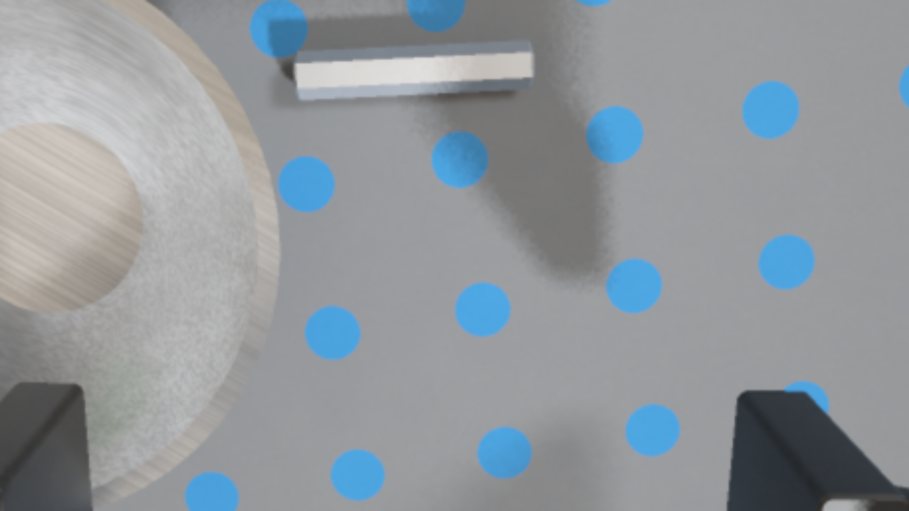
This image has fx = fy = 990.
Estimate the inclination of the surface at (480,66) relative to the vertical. approx. 89°
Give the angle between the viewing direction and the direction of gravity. approx. 12°
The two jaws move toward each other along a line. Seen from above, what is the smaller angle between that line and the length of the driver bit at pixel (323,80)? approx. 3°
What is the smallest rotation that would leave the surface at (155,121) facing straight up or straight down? approx. 45°
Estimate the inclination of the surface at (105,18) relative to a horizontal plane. approx. 55°
